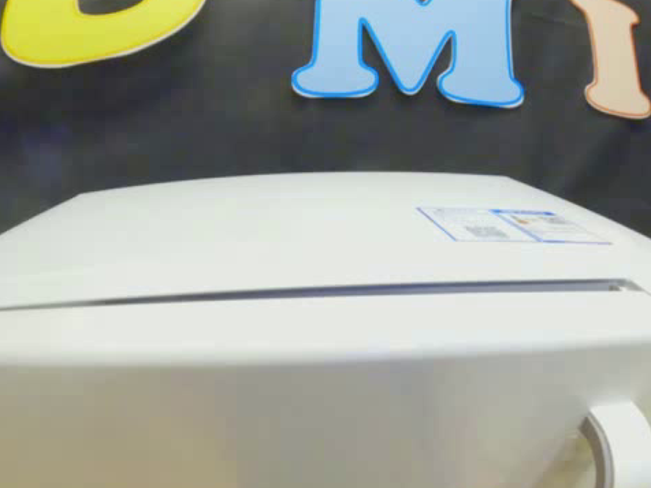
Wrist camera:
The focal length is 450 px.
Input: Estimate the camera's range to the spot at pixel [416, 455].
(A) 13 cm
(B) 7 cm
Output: (A)
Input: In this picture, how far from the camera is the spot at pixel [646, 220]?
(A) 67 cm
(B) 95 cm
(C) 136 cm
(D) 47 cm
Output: (A)
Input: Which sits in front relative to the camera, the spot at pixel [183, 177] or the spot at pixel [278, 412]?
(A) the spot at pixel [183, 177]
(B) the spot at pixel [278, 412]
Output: (B)
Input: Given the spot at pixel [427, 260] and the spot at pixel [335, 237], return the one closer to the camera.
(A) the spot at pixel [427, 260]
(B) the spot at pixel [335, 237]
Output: (A)
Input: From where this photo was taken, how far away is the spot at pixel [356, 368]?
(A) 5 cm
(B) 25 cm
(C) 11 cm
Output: (C)
